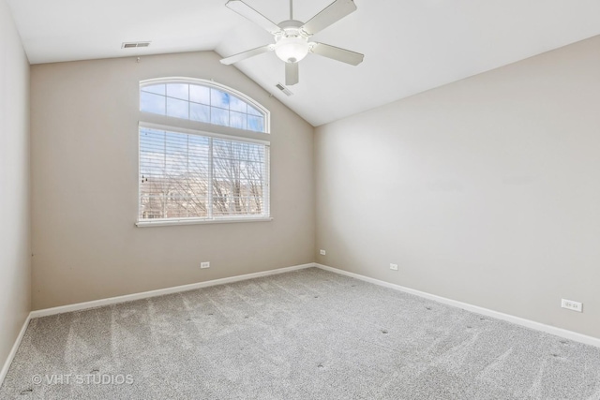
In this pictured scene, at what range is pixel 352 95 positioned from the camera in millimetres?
4355

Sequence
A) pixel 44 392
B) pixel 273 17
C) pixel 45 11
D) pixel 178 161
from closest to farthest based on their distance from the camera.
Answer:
1. pixel 44 392
2. pixel 45 11
3. pixel 273 17
4. pixel 178 161

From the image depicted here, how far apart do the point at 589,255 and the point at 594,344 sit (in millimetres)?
779

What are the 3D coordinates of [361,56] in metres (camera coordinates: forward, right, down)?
(2.62, 0.55, -1.27)

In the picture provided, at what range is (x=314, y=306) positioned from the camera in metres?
3.58

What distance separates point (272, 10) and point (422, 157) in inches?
101

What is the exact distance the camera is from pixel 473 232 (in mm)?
3432

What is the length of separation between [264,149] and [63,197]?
2.83 m

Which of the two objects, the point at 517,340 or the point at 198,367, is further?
the point at 517,340

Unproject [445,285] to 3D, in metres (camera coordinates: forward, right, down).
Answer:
(3.70, 1.83, 1.07)

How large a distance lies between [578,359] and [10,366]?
447cm

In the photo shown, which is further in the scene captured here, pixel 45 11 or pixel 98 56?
pixel 98 56

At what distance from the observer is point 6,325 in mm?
2230

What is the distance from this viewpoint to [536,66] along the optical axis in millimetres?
2949

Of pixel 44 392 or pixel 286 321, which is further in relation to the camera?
pixel 286 321

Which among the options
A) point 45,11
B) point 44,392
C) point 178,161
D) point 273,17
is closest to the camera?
point 44,392

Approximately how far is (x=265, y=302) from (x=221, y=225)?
4.75ft

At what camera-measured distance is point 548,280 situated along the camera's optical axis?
289 cm

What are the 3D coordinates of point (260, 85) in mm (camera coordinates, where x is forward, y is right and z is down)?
(4996, -673, -1933)

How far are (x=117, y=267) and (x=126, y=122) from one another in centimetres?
184

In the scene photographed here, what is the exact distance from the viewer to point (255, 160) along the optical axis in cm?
498

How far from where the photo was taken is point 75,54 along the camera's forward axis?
10.8 feet

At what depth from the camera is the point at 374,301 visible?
3.78m
